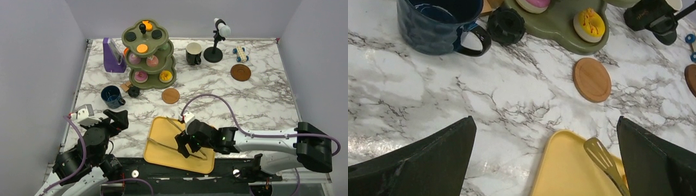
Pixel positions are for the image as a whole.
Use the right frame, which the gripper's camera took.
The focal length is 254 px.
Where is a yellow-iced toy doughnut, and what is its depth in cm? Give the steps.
Pixel: (588, 25)
Edge pixels: (577, 13), (601, 37)
Apparent span = sqrt((601 - 577)^2 + (37 - 13)^2) = 34 px
Actual span: about 6.6 cm
Depth = focal length * actual span / apparent span = 254 * 6.6 / 34 = 49.3 cm
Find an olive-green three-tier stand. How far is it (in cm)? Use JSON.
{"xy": [555, 31], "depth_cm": 45.6}
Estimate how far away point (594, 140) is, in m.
0.415
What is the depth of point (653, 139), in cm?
10.8
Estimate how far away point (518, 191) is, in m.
0.336
